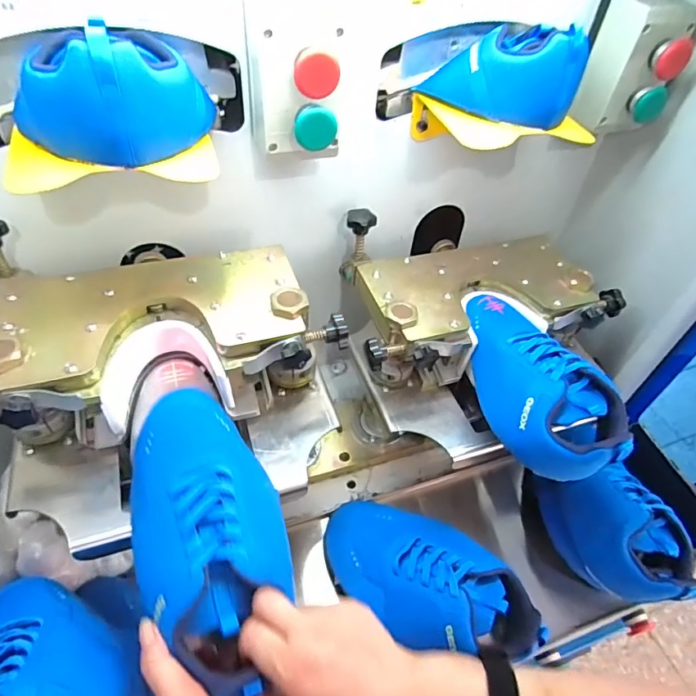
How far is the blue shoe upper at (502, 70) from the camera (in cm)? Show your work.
Edges: (416, 87), (568, 113)
Physical size ≈ 14.9 cm
Size in the image = √((568 - 416)² + (113 - 87)²) = 154 px
Focal length ≈ 480 px
Depth = focal length · physical size / size in the image = 480 · 14.9 / 154 = 46.4 cm
